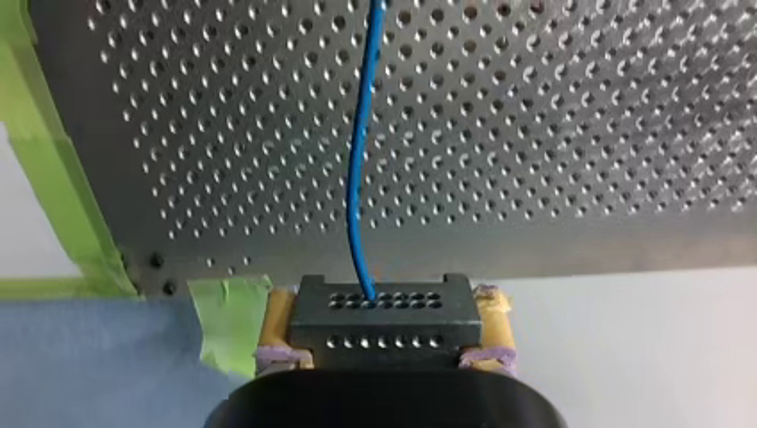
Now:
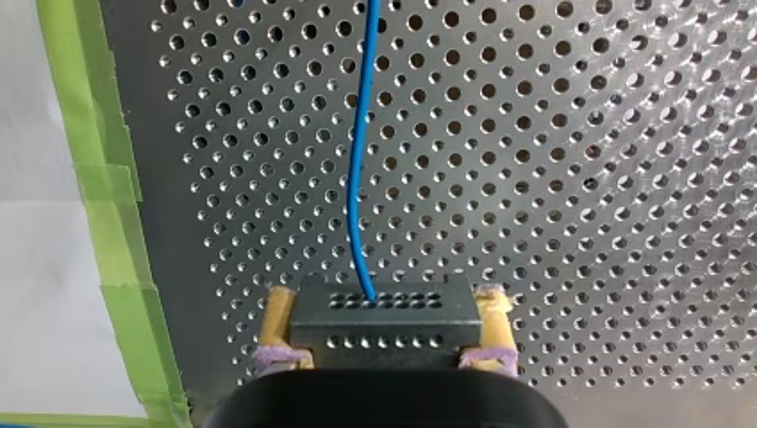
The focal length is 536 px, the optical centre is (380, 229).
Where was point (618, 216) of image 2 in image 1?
[530, 49]
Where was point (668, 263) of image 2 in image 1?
[575, 95]
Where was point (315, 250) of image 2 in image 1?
[232, 95]
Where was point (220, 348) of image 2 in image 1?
[147, 202]
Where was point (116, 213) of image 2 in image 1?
[13, 60]
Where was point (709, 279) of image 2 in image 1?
[612, 110]
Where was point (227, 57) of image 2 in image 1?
out of view
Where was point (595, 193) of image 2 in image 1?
[508, 24]
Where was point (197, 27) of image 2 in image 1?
out of view
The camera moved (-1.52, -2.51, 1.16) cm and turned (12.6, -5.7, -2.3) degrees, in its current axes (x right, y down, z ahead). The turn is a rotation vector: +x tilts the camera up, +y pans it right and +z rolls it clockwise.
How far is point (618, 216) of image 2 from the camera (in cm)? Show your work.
In image 1: (530, 49)
Lens distortion: small
With the camera's turn undone = (530, 49) rotated by (-12.6, 5.7, 2.3) degrees = (586, 176)
Disparity in y = 176 - 216 = -40 px
Pixels from centre = 176 - 229 = -53 px
Depth = (focal length · move down - pixels from centre · move ahead) / disparity = (536 · (-2.51) - (-53) · 1.16) / (-40) = (-1345.36 - (-61.48)) / (-40) = -1283.88 / (-40) = 32.1 cm
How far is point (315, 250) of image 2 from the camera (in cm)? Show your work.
In image 1: (232, 95)
Lens distortion: small
With the camera's turn undone = (232, 95) rotated by (-12.6, 5.7, 2.3) degrees = (295, 213)
Disparity in y = 213 - 250 = -37 px
Pixels from centre = 213 - 229 = -16 px
Depth = (focal length · move down - pixels from centre · move ahead) / disparity = (536 · (-2.51) - (-16) · 1.16) / (-37) = (-1345.36 - (-18.56)) / (-37) = -1326.8 / (-37) = 35.9 cm
